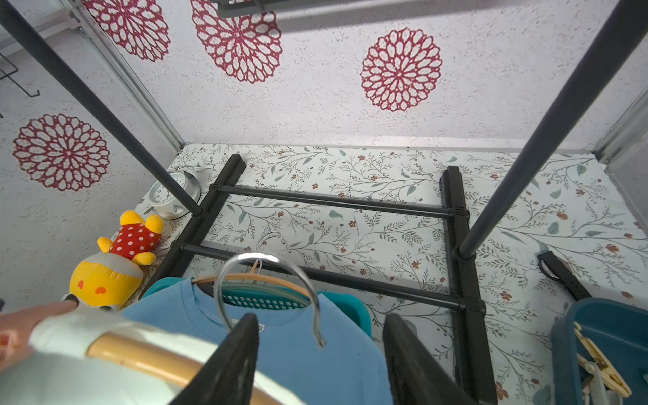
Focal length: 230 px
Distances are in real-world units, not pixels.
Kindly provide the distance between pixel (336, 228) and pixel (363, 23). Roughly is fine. roughly 39 cm
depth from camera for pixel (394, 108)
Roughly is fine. roughly 57 cm
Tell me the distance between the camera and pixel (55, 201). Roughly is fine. roughly 54 cm
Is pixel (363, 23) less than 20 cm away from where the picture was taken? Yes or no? no
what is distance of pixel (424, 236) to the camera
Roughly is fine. roughly 45 cm
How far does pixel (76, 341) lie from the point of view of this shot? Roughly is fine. roughly 11 cm
